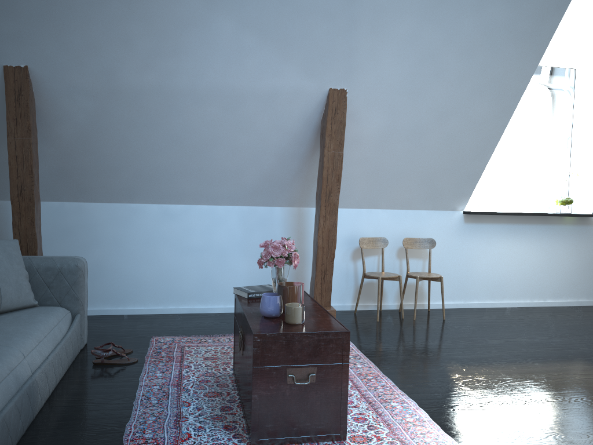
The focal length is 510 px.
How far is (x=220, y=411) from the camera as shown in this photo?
2.52 meters

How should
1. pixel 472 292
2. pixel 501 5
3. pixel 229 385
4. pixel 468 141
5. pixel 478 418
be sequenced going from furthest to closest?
pixel 472 292 → pixel 468 141 → pixel 501 5 → pixel 229 385 → pixel 478 418

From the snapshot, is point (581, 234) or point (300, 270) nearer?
point (300, 270)

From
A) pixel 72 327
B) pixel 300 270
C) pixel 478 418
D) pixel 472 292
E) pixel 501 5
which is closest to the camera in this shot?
pixel 478 418

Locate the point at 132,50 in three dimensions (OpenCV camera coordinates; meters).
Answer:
(-1.10, -1.15, 3.43)

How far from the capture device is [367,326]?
423cm

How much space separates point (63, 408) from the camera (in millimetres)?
2503

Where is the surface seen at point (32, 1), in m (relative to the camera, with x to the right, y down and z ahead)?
(-1.61, -1.35, 3.13)

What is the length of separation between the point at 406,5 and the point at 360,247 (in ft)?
6.68

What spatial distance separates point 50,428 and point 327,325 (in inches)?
52.1

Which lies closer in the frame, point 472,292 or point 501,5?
point 501,5

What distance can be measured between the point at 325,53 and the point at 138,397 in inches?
99.6

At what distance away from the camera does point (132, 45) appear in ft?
11.2

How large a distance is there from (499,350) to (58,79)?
361 centimetres

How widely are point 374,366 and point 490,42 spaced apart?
8.07ft

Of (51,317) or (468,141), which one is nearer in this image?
(51,317)

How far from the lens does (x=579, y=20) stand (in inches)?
169

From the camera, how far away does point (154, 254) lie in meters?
4.42

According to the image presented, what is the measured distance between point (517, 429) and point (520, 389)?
0.55 meters

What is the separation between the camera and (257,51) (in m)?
3.55

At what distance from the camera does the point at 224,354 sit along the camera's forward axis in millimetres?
3395

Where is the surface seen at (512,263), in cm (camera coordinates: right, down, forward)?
(216, 41, 513)

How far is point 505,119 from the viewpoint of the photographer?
4262mm
